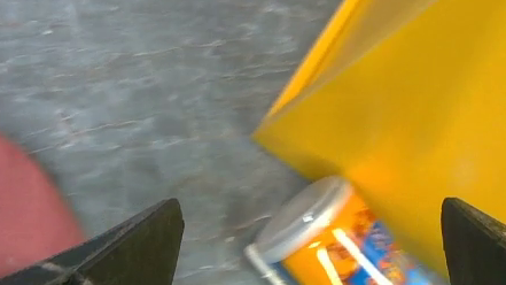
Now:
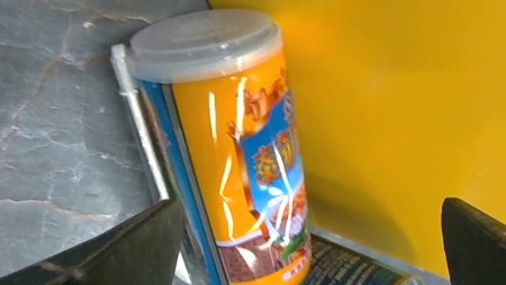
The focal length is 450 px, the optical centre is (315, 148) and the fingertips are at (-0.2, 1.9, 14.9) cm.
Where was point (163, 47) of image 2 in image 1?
[273, 234]
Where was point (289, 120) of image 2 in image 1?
[385, 247]
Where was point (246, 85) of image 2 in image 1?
[327, 240]
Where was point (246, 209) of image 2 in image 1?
out of view
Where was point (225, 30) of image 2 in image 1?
[307, 204]
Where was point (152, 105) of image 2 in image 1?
[283, 277]
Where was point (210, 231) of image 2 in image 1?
out of view
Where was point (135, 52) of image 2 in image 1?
[259, 245]
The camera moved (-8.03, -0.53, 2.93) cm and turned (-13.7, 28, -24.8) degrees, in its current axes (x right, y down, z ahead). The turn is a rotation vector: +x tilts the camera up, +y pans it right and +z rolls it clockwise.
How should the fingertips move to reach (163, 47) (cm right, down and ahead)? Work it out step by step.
Same point in image 1: (273, 234)
Lens distortion: small
Without the rotation = (273, 234) rotated by (13.7, -28, 24.8) degrees = (12, 48)
Parallax in x = 12 - 163 = -151 px
Pixels from centre = 12 - 315 = -303 px
Depth = (focal length × move right - pixels from centre × move ahead) / parallax = (450 × (-8.03) - (-303) × 2.93) / (-151) = (-3613.5 - (-887.79)) / (-151) = -2725.71 / (-151) = 18.1 cm
Right of the camera = (x - centre x) × depth / focal length = (163 - 315) × 18.1 / 450 = -6.1 cm
Down from the camera = (y - centre y) × depth / focal length = (47 - 148) × 18.1 / 450 = -4.1 cm
From the fingertips = (right, down, depth) - fingertips = (-6.1, -4.1, 18.1) - (-0.2, 1.9, 14.9) = (-5.9, -6.0, 3.2) cm
Between the fingers? no
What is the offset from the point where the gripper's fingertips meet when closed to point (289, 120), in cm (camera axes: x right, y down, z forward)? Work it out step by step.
Same point in image 1: (385, 247)
Lens distortion: small
Without the rotation = (385, 247) rotated by (13.7, -28, 24.8) degrees = (139, 113)
Parallax in x = 139 - 289 = -150 px
Pixels from centre = 139 - 315 = -176 px
Depth = (focal length × move right - pixels from centre × move ahead) / parallax = (450 × (-8.03) - (-176) × 2.93) / (-150) = (-3613.5 - (-515.68)) / (-150) = -3097.82 / (-150) = 20.7 cm
Right of the camera = (x - centre x) × depth / focal length = (289 - 315) × 20.7 / 450 = -1.2 cm
Down from the camera = (y - centre y) × depth / focal length = (120 - 148) × 20.7 / 450 = -1.3 cm
From the fingertips = (right, down, depth) - fingertips = (-1.2, -1.3, 20.7) - (-0.2, 1.9, 14.9) = (-1.0, -3.2, 5.8) cm
Between the fingers? no
